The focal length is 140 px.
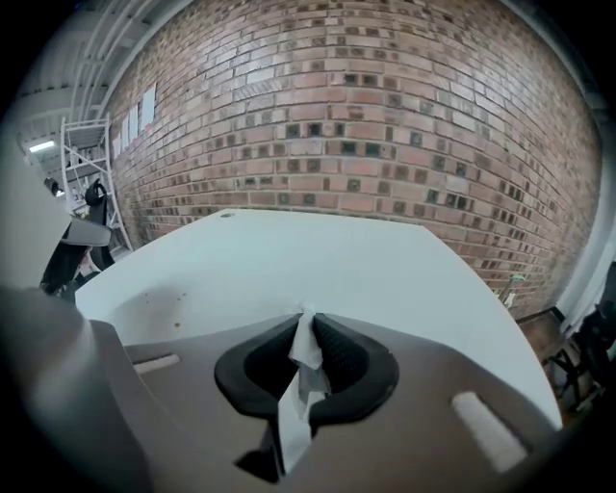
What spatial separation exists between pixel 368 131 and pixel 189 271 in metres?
0.584

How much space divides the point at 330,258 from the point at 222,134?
0.648 meters

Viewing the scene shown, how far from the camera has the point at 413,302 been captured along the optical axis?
0.525 feet

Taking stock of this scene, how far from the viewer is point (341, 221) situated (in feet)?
1.458

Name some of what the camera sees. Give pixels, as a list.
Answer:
- tissue [304, 346]

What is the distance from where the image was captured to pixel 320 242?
1.029 ft

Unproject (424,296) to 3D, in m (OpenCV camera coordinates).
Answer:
(0.163, 0.076, 0.168)

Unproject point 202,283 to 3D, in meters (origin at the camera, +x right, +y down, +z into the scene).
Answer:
(-0.160, 0.061, 0.183)

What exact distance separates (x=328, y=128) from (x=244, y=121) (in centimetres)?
32.0

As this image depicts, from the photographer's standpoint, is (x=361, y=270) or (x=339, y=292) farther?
(x=361, y=270)

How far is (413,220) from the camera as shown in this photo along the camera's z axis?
1.512 feet

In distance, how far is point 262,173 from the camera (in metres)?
0.507

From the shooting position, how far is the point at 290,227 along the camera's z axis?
0.388 metres

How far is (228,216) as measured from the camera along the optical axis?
0.485 m

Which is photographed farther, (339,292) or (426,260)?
(426,260)

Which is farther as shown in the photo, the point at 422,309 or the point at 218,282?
the point at 218,282

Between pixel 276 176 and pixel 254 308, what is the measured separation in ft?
1.561

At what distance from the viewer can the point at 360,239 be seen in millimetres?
332
